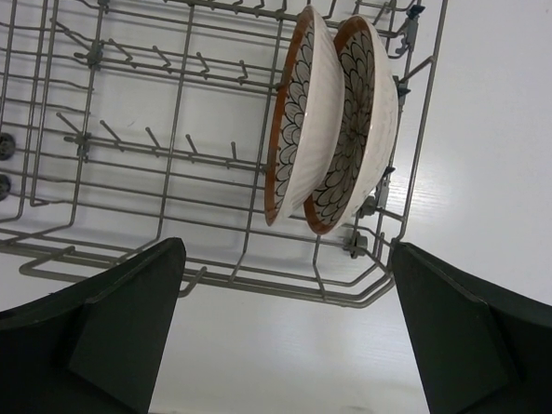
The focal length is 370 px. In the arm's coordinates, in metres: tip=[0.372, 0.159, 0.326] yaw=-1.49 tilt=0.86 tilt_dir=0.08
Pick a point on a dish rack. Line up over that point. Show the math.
Dish rack: pixel (135, 76)
Where the gripper would land: (288, 220)
Offset right in the image ≈ -0.197 m
Offset up in the image ≈ 0.177 m
Image right, in the arm's axes = (cos(yaw), sin(yaw)) = (cos(-1.49), sin(-1.49)) = (0.081, -0.997)
Image up, in the arm's axes = (-sin(yaw), cos(yaw)) = (0.997, 0.081)
Move = offset right × image right + offset up × image up = -0.197 × (0.081, -0.997) + 0.177 × (0.997, 0.081) = (0.161, 0.211) m
New position = tip + move = (0.372, 0.159) + (0.161, 0.211) = (0.533, 0.370) m
Distance to move = √(0.161² + 0.211²) = 0.265 m
Lined up before moving (within 0.02 m)? 0.265 ≥ 0.02, so no
